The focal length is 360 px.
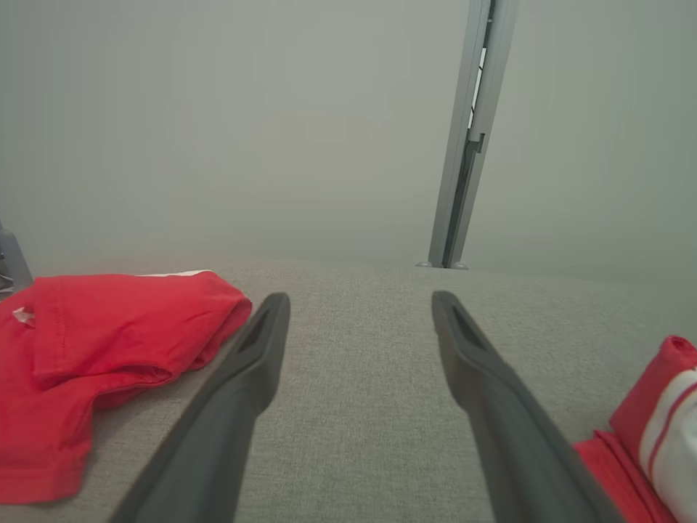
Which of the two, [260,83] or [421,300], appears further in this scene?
[260,83]

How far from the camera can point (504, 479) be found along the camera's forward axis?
2.34 inches

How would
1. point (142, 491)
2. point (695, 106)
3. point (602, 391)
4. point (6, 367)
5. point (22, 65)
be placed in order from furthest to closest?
point (22, 65)
point (695, 106)
point (602, 391)
point (6, 367)
point (142, 491)

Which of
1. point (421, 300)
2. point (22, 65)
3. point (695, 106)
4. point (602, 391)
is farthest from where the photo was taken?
point (22, 65)

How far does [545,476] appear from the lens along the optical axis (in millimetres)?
54

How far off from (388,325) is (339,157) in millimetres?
432

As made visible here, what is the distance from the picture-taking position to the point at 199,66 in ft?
2.053

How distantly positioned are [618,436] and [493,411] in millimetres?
206

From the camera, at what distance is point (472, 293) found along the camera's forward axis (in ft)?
1.266

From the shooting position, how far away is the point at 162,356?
8.87 inches

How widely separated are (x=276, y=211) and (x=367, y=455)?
586 mm

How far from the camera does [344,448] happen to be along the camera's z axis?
208 mm

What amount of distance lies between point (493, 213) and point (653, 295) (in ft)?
1.097

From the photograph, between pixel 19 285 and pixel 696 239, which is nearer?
pixel 696 239

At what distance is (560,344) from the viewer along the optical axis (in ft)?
0.982

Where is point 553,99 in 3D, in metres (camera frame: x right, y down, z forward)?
(0.348, -0.276, 0.593)

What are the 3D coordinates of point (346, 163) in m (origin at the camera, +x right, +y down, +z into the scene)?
(-0.003, -0.181, 0.672)

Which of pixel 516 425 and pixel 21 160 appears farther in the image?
pixel 21 160

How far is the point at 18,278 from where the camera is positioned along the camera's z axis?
86.2 cm

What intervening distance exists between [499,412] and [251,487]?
0.173m

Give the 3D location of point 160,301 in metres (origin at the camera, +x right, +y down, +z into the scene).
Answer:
(-0.132, 0.028, 0.254)

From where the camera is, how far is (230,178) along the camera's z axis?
70.8cm

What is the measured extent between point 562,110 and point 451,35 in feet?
0.750
